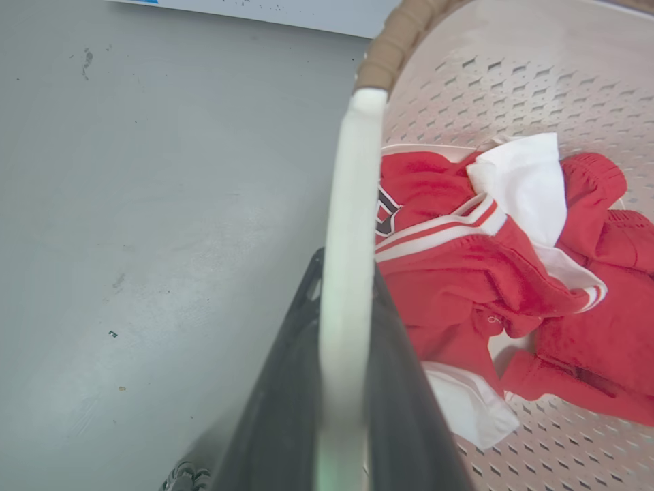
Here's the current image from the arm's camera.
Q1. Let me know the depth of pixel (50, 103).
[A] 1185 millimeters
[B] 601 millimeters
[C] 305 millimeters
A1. C

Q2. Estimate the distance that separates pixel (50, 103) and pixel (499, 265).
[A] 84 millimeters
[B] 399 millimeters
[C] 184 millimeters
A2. B

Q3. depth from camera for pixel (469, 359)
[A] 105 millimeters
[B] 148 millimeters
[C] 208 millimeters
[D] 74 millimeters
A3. C

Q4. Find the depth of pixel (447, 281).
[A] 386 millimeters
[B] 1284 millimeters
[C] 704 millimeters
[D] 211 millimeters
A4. D

